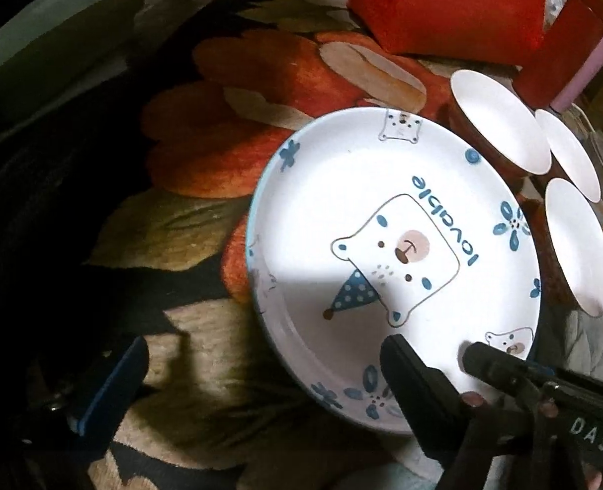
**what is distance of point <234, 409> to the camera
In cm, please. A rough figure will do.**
14

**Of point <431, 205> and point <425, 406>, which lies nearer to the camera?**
point <425, 406>

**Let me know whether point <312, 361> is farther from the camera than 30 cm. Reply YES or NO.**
NO

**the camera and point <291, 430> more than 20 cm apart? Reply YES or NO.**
NO

